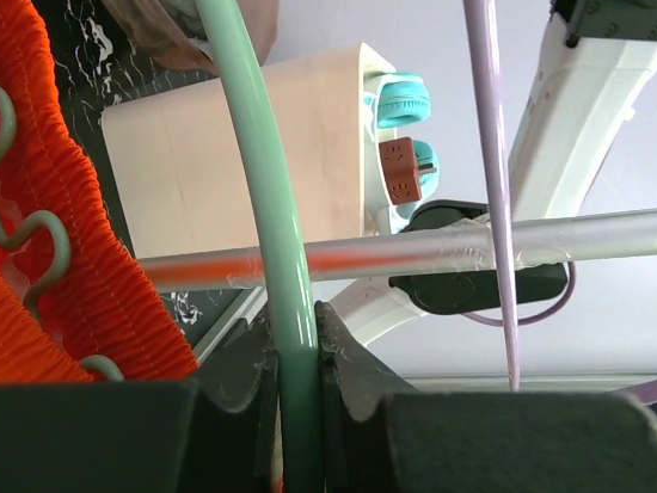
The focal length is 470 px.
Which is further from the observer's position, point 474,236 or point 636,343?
point 636,343

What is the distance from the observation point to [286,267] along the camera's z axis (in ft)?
0.328

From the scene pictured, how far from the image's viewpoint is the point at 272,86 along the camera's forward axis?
425 millimetres

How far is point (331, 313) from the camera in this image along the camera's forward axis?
0.124 metres

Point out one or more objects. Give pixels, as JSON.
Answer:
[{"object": "pale green plastic hanger", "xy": [241, 106]}]

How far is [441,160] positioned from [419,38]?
0.194 meters

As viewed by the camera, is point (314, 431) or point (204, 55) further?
point (204, 55)

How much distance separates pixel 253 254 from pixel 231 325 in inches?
18.26

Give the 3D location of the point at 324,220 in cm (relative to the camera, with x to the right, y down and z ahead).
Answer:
(-0.4, -2.5, 44.2)

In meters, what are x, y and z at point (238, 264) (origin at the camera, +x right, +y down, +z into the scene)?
(-0.052, 0.010, 0.264)

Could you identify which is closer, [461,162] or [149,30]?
[149,30]

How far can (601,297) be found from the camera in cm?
81.8

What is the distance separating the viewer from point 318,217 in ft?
1.451

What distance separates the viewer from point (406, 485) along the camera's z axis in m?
0.035

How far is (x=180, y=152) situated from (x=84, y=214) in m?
0.314

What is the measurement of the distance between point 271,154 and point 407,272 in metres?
0.152

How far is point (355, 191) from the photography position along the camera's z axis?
1.398 ft

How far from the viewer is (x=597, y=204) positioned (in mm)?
785
